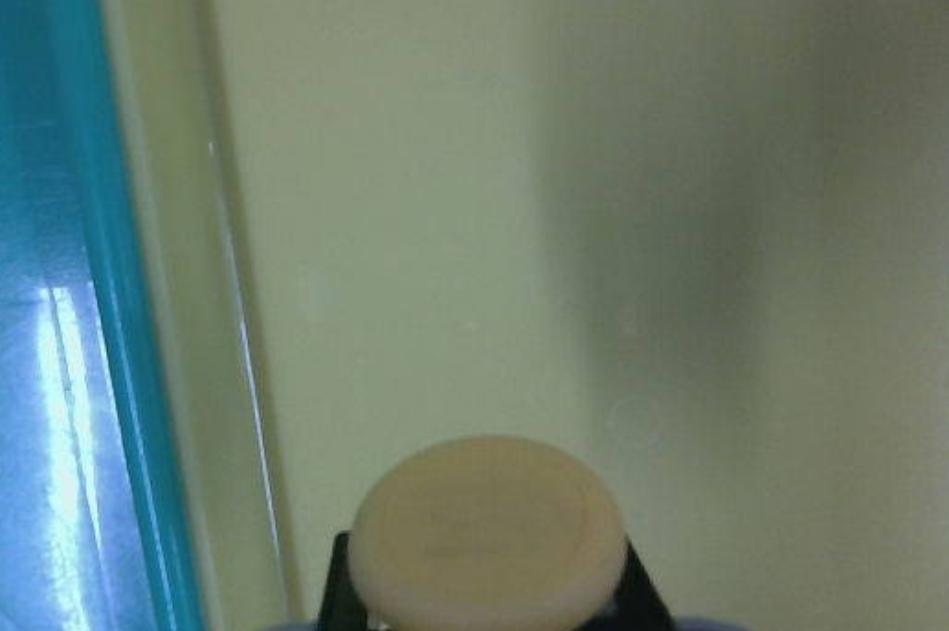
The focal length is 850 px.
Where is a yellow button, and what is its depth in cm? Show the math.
Position in the image: (489, 542)
Edges: (349, 545), (625, 545)
Span in the image = 625 − 349 = 276 px
True span ≈ 4.0 cm
Distance = focal length × true span / span in the image = 850 × 4.0 / 276 = 12.3 cm
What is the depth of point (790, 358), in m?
0.24
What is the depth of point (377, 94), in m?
0.23
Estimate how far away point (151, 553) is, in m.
0.22
